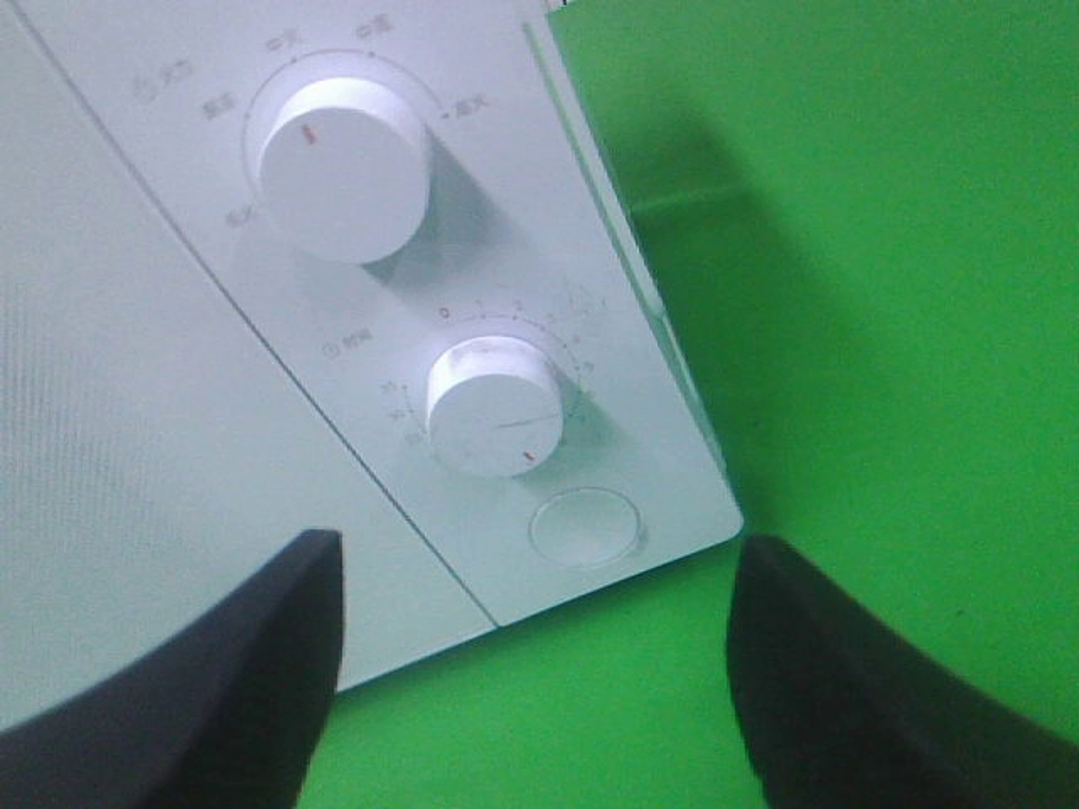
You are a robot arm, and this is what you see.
width (the round button): 34 millimeters
